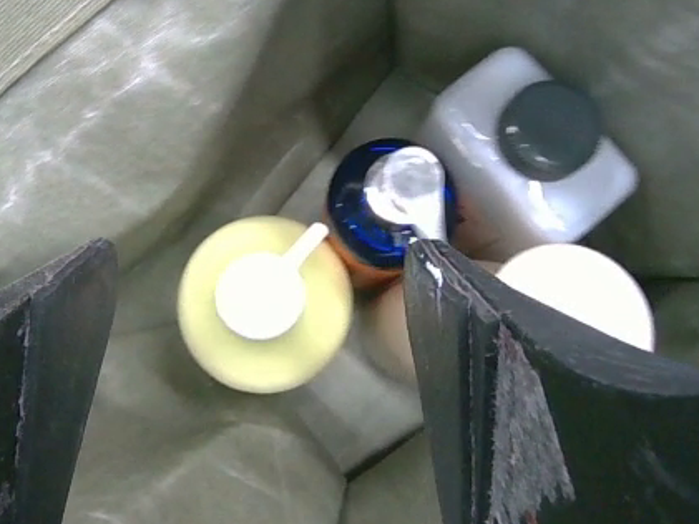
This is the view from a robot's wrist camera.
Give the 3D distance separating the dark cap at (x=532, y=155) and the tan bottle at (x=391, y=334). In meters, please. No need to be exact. about 0.10 m
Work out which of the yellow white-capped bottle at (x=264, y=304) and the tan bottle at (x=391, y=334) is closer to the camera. the yellow white-capped bottle
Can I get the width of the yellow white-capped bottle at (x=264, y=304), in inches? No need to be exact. about 3 in
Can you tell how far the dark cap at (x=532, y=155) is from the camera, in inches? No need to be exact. about 9 in
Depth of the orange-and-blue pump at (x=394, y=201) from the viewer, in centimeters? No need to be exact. about 23 cm
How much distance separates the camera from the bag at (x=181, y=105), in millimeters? about 206 mm
